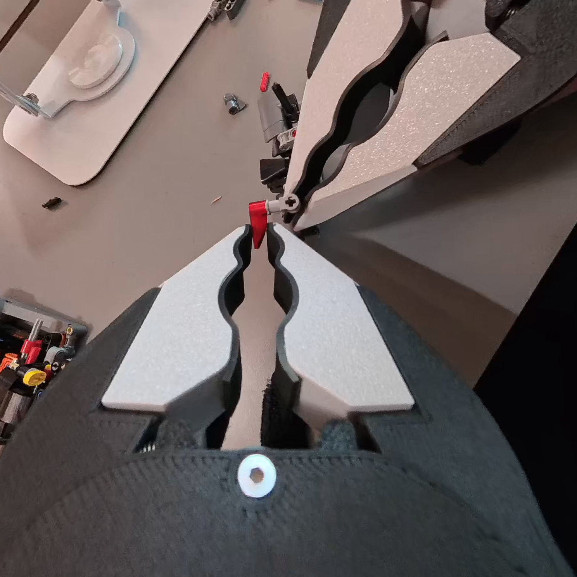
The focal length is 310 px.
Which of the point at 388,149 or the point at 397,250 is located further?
the point at 397,250

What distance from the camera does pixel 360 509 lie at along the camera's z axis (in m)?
0.05

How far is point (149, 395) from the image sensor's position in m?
0.07

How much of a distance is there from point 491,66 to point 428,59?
0.02 m

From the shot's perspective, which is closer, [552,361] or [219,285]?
[219,285]

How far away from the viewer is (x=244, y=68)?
0.765 ft

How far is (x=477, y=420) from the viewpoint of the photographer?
0.07 m

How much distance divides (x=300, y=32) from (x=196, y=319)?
25.5 cm

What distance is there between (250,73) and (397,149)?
7.01 inches

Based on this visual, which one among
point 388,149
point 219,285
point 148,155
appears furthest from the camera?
point 148,155

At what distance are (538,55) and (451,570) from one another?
0.13m

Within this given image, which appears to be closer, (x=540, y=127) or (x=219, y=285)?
(x=219, y=285)

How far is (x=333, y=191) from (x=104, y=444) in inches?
4.67

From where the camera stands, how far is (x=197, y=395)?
0.07m

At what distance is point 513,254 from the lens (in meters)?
0.17

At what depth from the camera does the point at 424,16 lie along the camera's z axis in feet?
0.39

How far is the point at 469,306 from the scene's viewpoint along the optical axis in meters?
0.17

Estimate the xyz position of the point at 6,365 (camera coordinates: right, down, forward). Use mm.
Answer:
(-198, 53, 206)

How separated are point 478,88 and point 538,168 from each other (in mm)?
101

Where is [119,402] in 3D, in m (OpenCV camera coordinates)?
(-0.035, 0.023, 0.063)

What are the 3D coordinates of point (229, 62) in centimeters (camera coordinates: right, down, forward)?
(-5.0, -18.8, 23.8)

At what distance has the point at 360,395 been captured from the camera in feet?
0.23

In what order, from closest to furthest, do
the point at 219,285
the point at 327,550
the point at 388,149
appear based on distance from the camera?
the point at 327,550 < the point at 219,285 < the point at 388,149
